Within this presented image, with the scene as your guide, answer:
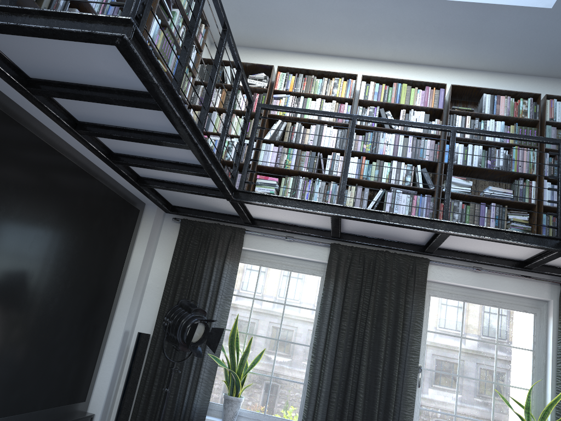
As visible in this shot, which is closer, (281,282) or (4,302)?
(4,302)

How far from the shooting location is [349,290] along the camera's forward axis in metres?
4.54

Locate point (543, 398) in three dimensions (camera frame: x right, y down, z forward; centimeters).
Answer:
(233, 184, 431)

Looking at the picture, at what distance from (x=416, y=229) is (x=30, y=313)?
2897mm

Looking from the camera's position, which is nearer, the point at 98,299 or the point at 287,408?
the point at 98,299

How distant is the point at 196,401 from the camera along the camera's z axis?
4.43 meters

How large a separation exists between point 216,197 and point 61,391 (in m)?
1.97

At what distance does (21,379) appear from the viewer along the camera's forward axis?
3329mm

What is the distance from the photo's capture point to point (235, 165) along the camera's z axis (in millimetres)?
4075

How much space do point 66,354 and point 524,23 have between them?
4871 mm

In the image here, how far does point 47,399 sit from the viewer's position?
368 cm

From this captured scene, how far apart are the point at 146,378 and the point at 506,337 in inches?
132

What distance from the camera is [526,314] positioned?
14.9 ft

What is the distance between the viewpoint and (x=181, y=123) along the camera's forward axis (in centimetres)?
272

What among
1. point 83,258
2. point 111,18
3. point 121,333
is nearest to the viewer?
point 111,18

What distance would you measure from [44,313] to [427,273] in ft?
10.7

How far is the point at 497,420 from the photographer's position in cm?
431

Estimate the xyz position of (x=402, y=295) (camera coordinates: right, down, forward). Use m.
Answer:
(1.13, 0.96, 4.47)

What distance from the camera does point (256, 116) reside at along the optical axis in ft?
14.1

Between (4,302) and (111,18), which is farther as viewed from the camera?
(4,302)

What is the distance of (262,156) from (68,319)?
7.53ft

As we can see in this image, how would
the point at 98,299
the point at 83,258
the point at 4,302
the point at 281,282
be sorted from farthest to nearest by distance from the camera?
1. the point at 281,282
2. the point at 98,299
3. the point at 83,258
4. the point at 4,302

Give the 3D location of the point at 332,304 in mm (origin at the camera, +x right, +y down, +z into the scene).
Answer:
(488, 1058, 4528)
